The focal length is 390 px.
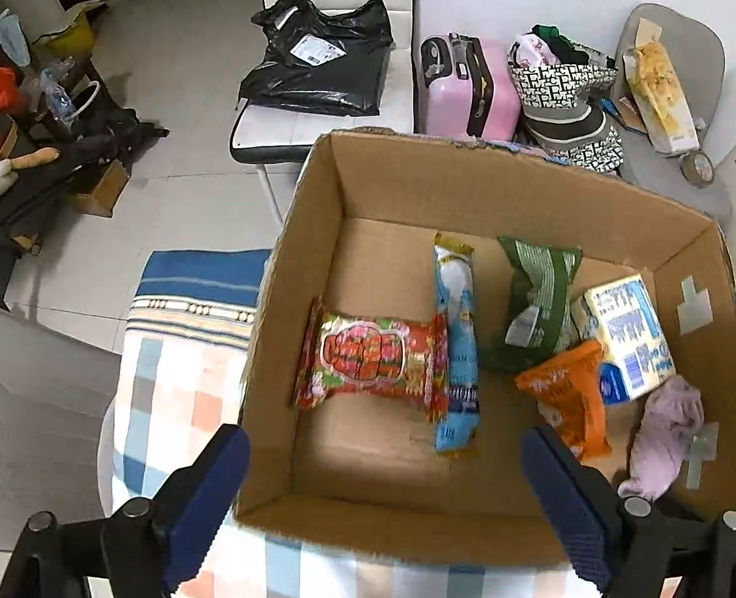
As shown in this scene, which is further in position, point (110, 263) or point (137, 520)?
point (110, 263)

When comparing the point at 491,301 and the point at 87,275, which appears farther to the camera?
the point at 87,275

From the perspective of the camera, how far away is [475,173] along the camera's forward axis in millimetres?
256

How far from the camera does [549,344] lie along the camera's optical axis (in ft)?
0.830

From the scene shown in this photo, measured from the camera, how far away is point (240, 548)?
9.29 inches

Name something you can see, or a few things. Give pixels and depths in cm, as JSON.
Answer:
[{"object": "pink suitcase", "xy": [466, 90], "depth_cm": 75.5}, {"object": "cardboard box", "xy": [319, 202], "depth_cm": 26.3}]

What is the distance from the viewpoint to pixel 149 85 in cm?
159.2

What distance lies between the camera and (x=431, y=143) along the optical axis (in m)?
0.239

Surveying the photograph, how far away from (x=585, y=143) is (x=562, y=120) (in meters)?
0.095

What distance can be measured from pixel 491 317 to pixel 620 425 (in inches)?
5.86

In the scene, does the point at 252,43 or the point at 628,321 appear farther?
the point at 252,43

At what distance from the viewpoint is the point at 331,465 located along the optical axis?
260 millimetres

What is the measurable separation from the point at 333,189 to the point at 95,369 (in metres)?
0.546

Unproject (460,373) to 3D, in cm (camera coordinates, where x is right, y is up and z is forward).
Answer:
(6.5, -5.2, 26.0)

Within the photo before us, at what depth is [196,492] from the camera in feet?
0.239

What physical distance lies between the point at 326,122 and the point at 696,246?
29.76 inches

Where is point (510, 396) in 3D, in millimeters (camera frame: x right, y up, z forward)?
(111, -75, 276)

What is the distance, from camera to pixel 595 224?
0.895 ft
